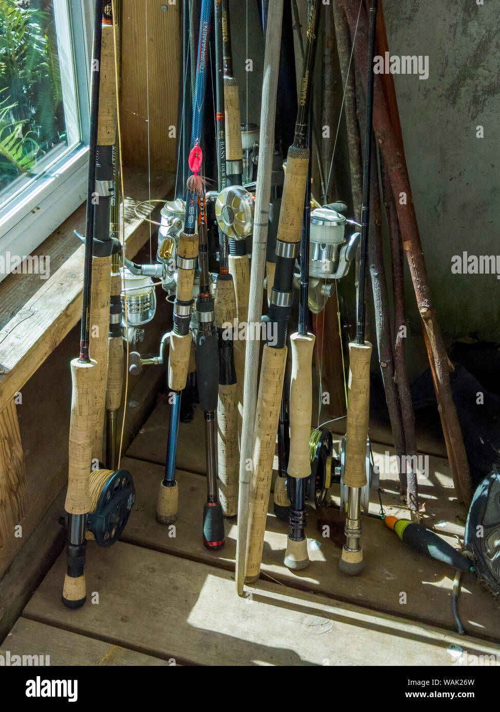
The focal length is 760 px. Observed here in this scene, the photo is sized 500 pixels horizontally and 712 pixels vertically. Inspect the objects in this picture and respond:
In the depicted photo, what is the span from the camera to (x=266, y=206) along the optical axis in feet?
5.71

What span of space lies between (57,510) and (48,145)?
3.73 feet

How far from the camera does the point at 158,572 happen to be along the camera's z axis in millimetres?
2186

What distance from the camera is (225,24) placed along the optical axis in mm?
2066

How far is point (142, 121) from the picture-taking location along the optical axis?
2.71 metres

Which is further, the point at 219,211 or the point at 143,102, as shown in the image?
the point at 143,102

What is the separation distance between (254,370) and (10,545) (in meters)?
0.85

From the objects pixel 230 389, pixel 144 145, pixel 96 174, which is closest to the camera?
pixel 96 174

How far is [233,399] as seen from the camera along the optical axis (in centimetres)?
230

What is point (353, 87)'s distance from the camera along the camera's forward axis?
7.38 ft

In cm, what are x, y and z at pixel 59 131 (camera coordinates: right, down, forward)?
(-62, -73, 246)

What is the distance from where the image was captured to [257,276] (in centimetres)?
180

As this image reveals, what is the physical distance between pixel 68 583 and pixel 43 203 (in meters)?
1.12

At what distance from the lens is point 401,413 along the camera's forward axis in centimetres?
244

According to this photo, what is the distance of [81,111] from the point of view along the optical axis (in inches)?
99.4

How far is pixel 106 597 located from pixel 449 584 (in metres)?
0.97

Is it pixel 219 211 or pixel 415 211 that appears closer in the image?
pixel 219 211

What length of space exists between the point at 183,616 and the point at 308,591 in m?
0.37

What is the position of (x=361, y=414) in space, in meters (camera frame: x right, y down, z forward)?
(0.31, 0.16, 2.10)

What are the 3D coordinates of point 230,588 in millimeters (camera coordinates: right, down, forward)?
(-55, 656, 2141)

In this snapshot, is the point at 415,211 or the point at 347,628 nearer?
the point at 347,628

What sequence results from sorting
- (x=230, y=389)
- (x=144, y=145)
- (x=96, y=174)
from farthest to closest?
(x=144, y=145) → (x=230, y=389) → (x=96, y=174)
